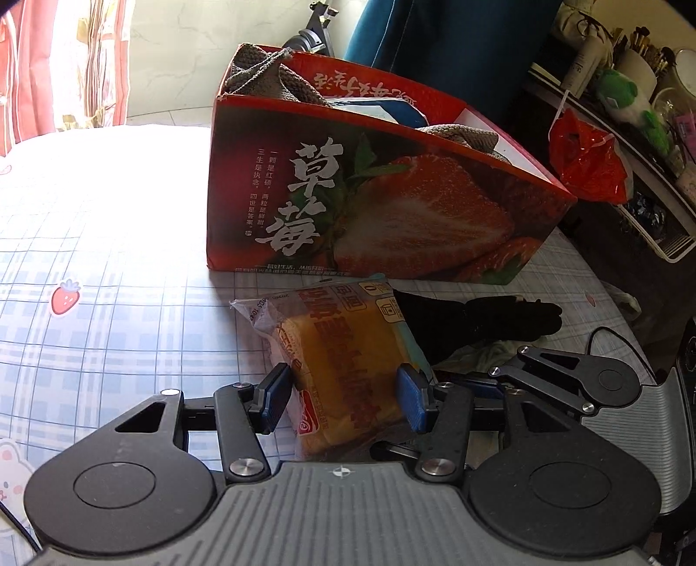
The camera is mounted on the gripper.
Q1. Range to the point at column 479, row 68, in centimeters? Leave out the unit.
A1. 39.5

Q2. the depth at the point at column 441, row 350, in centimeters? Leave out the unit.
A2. 22.0

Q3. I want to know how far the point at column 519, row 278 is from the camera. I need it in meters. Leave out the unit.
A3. 0.351

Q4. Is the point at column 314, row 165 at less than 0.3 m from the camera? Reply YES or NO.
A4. YES

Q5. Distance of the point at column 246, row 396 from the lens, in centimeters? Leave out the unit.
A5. 10.6

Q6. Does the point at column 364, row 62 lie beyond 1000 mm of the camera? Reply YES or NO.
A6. NO

